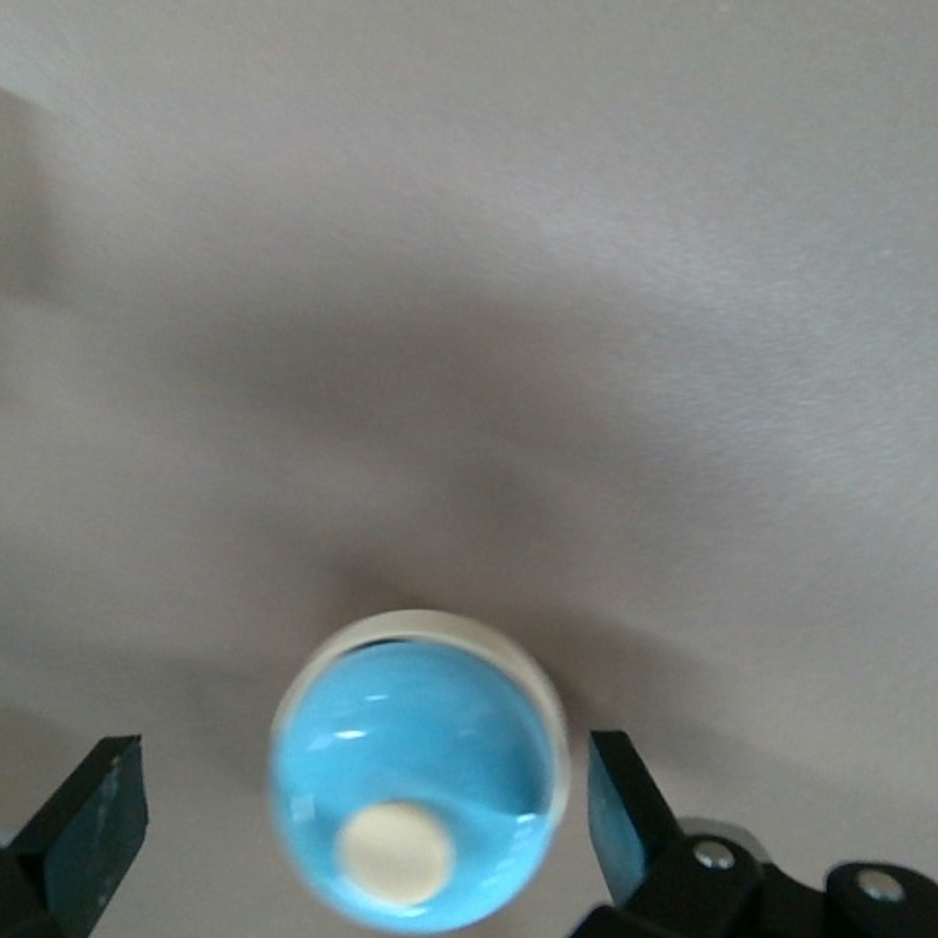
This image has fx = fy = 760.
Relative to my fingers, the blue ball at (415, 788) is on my right.
